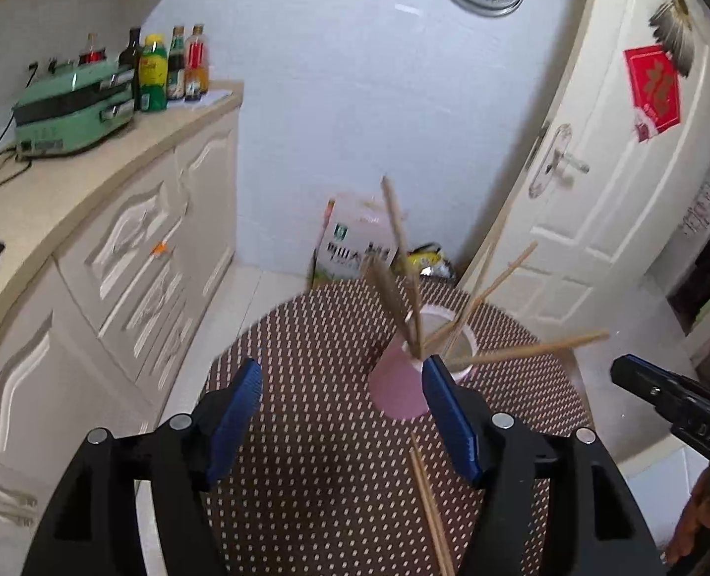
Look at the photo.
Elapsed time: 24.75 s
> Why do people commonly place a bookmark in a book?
People use a bookmark to find the page where they stopped reading.
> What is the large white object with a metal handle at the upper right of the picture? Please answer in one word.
Door
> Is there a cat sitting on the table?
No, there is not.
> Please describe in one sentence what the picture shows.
The picture shows a kitchen with a round table covered in a brown dotted cloth, on which a pink cup holds several wooden utensils, with black and blue gripper fingers in the foreground and a counter with bottles and a green appliance on the left.
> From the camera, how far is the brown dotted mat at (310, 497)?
24 cm.
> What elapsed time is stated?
The stated elapsed time is 24.75 s.
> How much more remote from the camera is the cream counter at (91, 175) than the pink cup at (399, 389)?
8 cm.
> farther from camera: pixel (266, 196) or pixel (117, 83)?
Pixel (266, 196).
